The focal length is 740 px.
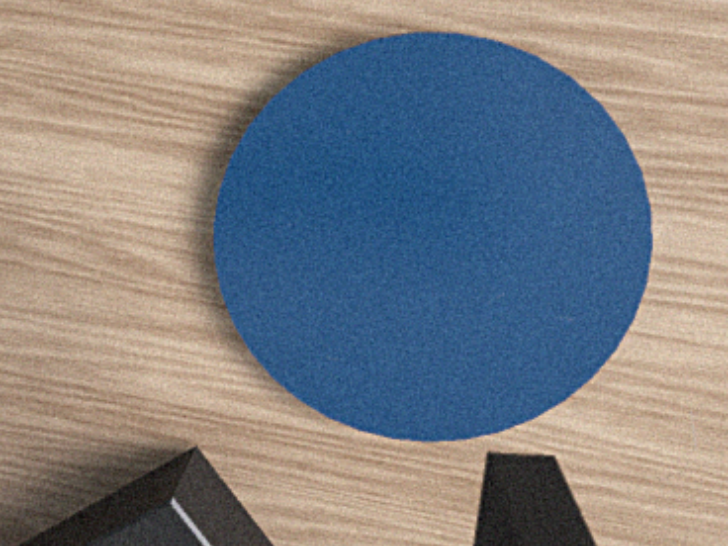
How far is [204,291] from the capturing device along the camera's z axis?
16.9 cm

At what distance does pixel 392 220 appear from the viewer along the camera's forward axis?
15.7 centimetres

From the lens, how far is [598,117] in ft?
0.485

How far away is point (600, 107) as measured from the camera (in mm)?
147

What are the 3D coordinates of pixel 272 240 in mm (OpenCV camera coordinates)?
(-20, -7, 159)

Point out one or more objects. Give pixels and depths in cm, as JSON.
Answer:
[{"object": "coaster", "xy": [432, 236], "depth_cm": 15.7}]

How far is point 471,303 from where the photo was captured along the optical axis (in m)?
0.162

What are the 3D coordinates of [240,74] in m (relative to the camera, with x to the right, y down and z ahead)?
(-0.026, -0.042, 0.151)

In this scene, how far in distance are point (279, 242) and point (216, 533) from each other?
0.225ft

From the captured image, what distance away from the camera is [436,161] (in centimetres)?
15.2

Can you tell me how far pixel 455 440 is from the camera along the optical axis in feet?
0.570

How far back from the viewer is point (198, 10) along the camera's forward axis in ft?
0.482
